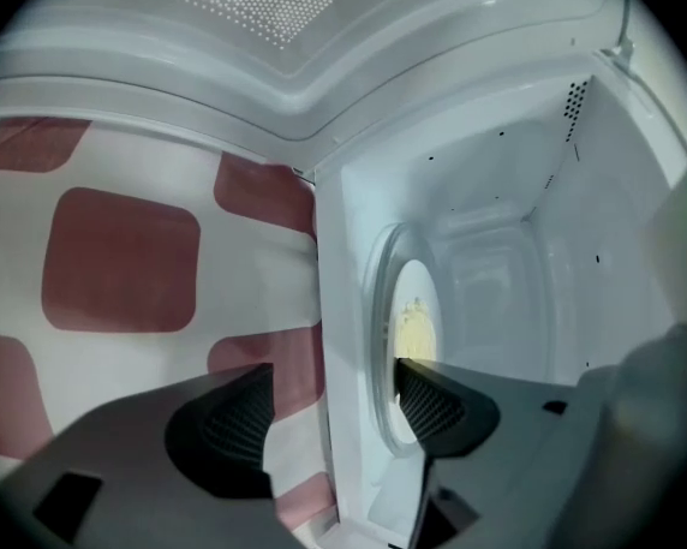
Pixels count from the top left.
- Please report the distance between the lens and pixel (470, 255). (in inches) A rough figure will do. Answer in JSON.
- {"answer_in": 11}
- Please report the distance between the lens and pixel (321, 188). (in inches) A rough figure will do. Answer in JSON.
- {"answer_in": 5}
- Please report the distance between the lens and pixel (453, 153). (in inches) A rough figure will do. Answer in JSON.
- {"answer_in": 5}
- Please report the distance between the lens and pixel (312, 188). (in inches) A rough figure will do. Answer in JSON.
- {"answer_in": 6}
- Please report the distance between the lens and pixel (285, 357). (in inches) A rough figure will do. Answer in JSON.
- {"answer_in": 5}
